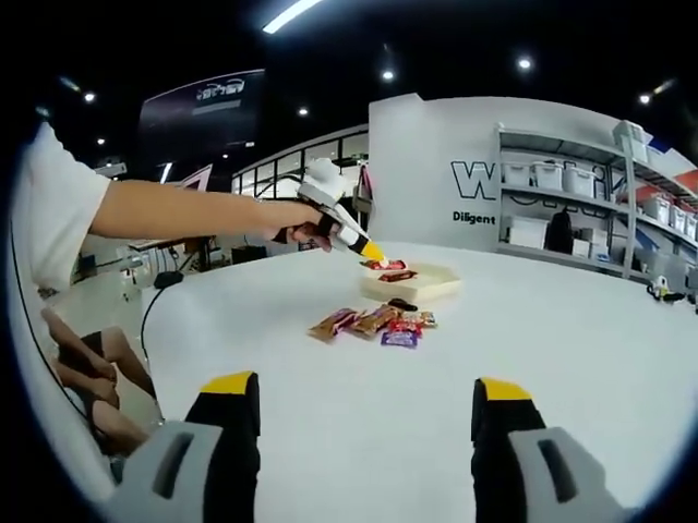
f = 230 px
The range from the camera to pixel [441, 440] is 5 inches.
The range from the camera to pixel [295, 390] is 7 inches.
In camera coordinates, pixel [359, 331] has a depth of 12 inches.
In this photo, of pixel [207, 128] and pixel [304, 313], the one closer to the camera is pixel [304, 313].
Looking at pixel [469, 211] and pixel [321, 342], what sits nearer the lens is pixel [321, 342].
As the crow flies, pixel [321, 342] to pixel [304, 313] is 4 inches.
